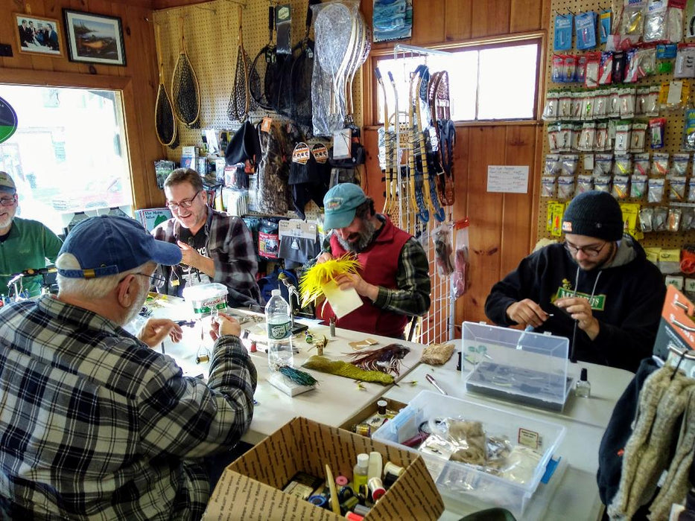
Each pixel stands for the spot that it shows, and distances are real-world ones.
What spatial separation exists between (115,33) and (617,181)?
175 inches

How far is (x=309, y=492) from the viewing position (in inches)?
50.7

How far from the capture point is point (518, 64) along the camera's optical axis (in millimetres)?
3484

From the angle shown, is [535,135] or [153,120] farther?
[153,120]

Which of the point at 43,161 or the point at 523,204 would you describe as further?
the point at 43,161

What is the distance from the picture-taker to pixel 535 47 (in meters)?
3.37

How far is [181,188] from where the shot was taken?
285cm

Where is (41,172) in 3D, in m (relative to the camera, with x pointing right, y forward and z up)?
(-2.66, 4.32, 0.77)

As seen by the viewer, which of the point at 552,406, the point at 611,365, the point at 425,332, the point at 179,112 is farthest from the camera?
the point at 179,112

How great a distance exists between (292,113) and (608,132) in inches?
93.7

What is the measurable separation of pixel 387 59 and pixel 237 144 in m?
1.50

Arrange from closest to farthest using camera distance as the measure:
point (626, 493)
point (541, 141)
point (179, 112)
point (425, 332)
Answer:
point (626, 493) < point (541, 141) < point (425, 332) < point (179, 112)

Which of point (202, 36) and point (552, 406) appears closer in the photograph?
point (552, 406)

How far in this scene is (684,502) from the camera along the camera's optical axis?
0.86m

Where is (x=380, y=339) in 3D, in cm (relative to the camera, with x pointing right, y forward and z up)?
(15, 226, -36)

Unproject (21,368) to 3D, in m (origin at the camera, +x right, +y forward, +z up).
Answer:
(-0.81, 1.24, -0.27)

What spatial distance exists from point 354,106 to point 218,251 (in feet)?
6.02

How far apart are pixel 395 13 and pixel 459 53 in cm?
56

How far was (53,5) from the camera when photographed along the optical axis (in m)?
4.14

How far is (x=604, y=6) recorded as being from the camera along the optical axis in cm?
301

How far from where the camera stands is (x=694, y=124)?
282cm

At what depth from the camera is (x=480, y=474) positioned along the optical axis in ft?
4.04

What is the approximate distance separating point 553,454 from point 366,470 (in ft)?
1.85
